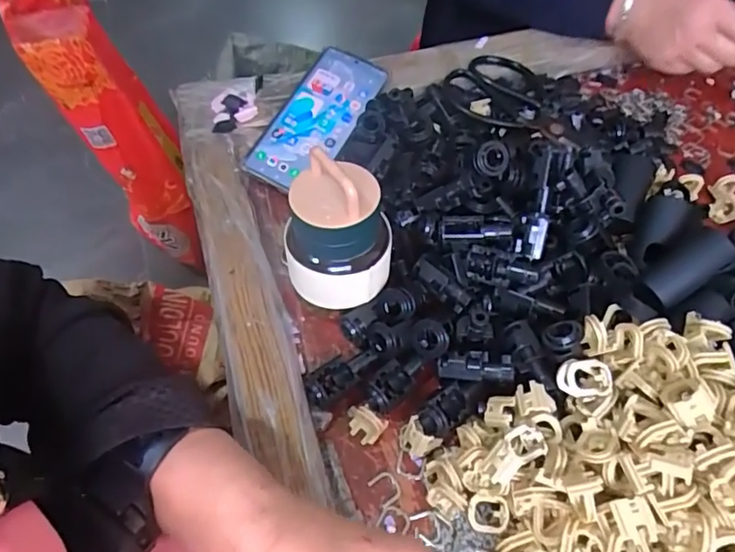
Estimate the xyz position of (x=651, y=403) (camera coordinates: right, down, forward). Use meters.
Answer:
(0.166, 0.074, 0.317)

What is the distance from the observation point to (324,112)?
0.52 meters

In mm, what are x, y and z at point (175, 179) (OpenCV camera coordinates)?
(-368, -185, 1023)

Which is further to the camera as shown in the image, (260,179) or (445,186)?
(260,179)

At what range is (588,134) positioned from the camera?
1.719 feet

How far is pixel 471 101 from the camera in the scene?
0.54 m

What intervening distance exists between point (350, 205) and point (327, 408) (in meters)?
0.14

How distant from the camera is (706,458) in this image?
0.28 metres

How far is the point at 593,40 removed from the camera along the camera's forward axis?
574 millimetres

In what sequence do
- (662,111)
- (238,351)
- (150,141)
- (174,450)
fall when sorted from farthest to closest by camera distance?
1. (150,141)
2. (662,111)
3. (238,351)
4. (174,450)

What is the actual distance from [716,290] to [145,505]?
0.38 m

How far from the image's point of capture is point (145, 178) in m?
0.98

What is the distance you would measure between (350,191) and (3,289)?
194 millimetres

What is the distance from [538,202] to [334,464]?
24.7cm

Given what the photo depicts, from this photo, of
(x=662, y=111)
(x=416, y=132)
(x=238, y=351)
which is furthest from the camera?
(x=662, y=111)

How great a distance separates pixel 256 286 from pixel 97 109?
1.858 ft

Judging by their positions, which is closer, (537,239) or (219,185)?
(537,239)

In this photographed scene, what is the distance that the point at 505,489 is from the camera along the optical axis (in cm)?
32.3

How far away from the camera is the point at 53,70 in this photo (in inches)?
29.76

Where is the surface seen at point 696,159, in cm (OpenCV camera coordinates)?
(32.9, -11.6, 53.1)

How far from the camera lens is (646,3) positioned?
52.7cm

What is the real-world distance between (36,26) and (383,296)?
0.77m

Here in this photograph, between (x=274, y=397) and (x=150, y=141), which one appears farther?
(x=150, y=141)
